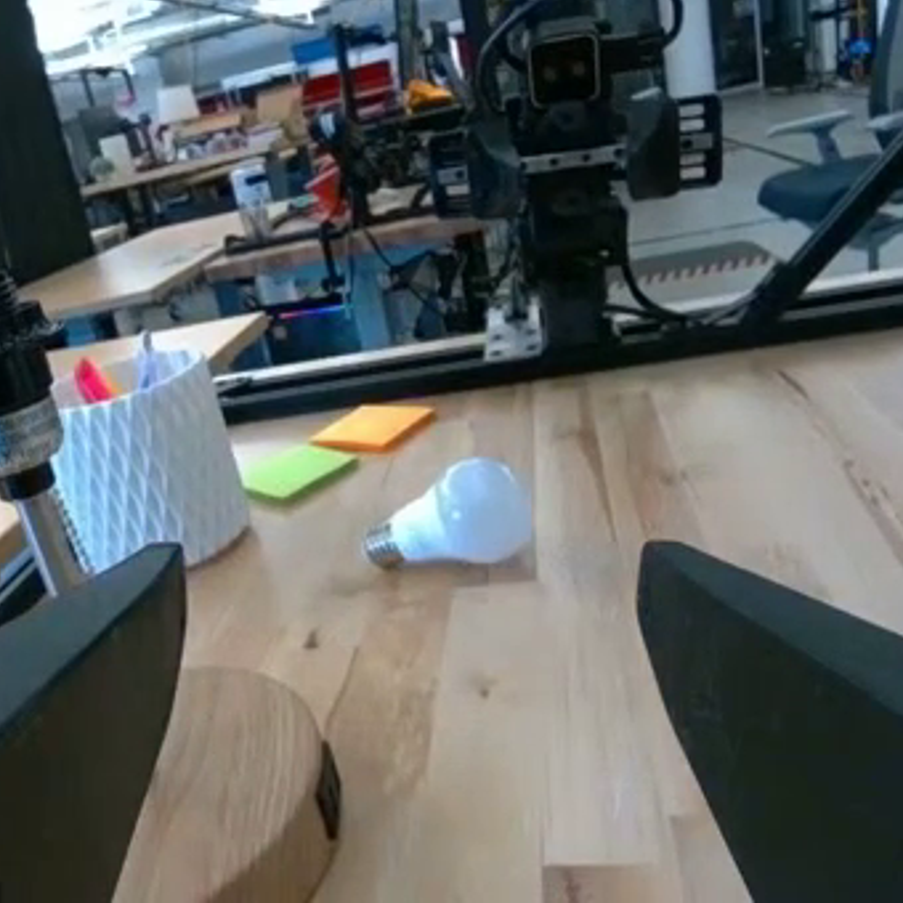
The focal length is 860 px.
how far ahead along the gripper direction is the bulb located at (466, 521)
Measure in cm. Around 31.5cm forward.
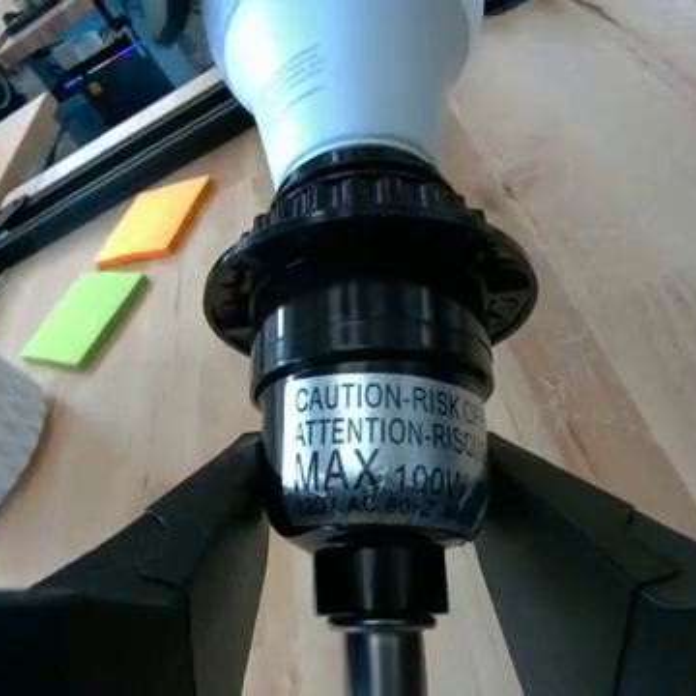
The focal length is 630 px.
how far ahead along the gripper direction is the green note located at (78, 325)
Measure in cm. Around 28.2cm forward.
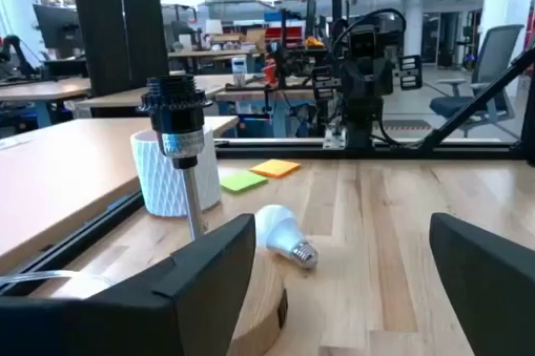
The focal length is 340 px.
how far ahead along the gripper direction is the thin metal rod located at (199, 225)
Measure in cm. Around 15.9cm forward.
